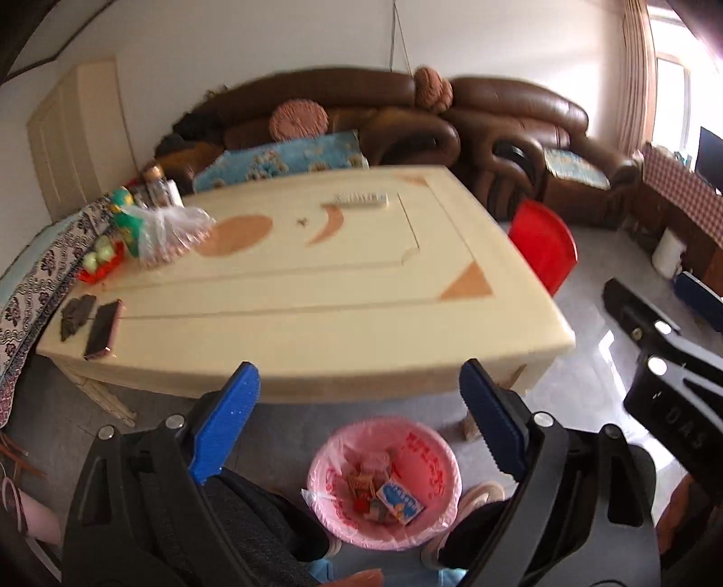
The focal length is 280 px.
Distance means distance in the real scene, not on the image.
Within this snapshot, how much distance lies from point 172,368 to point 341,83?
1875mm

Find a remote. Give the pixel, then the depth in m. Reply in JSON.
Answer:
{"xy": [360, 199], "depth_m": 0.678}

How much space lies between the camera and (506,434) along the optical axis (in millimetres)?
77

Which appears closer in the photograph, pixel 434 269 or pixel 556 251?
pixel 434 269

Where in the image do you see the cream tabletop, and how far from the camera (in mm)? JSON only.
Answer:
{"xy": [289, 289], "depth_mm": 466}

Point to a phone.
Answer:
[103, 328]

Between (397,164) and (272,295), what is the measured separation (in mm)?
1082

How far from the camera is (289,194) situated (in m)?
0.78

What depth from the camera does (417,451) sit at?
1.641ft

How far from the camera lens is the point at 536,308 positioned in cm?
39.8

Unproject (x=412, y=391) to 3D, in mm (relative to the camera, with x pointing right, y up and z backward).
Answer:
(72, -143, -373)

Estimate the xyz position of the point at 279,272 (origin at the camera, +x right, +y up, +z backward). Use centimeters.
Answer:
(-15.3, 3.3, -50.1)

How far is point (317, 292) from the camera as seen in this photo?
0.46 m

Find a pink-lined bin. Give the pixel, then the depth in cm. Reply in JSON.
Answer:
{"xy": [384, 479], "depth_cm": 51.3}

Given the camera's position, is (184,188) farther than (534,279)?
Yes

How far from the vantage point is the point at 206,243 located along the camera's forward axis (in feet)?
2.01

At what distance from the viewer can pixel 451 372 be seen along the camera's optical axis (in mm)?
349

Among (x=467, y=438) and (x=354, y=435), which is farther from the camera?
(x=467, y=438)

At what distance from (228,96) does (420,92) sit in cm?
135.7

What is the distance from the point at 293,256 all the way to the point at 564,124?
2.38 metres

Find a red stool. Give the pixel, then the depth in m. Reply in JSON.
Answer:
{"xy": [545, 242], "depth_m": 0.607}

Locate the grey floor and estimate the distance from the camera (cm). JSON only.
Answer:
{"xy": [583, 361], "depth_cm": 77.3}

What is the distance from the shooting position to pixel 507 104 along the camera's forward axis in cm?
147.9
